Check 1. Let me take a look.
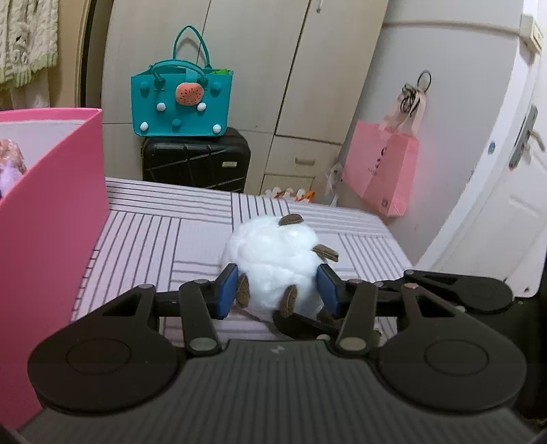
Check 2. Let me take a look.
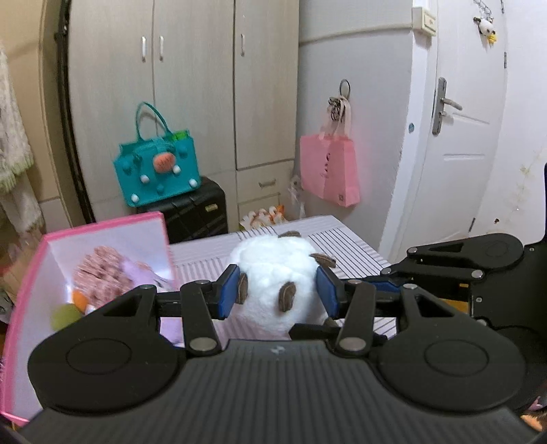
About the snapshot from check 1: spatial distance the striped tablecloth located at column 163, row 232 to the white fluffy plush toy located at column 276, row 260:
0.132 meters.
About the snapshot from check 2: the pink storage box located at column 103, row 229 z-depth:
0.300 meters.
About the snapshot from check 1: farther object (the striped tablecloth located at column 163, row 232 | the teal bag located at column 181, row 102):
The teal bag.
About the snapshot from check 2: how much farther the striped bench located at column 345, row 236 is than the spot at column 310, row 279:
0.350 meters.
